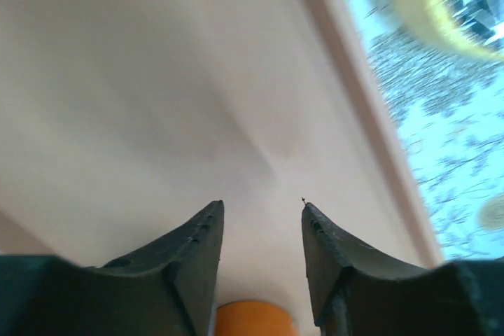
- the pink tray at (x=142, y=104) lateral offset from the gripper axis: 0.062 metres to the left
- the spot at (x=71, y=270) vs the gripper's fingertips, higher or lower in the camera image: lower
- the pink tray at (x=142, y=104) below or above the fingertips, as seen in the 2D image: above
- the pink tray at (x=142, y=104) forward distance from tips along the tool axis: 0.045 metres
